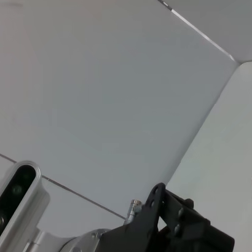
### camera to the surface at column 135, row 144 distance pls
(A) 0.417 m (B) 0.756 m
(B)

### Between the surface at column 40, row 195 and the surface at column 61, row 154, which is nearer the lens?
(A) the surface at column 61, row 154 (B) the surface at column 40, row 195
(B)

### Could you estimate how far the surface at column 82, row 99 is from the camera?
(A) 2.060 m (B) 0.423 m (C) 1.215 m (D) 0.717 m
(D)

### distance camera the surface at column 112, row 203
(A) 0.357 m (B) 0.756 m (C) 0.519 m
(B)

